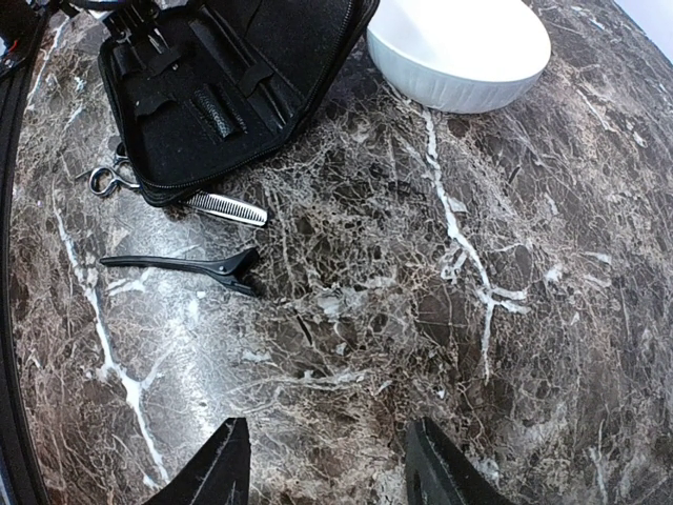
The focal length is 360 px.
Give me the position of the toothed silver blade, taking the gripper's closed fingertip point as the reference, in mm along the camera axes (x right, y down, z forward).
(-67, -81, 121)

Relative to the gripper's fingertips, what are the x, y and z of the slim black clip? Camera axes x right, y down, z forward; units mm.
(-54, -42, 97)

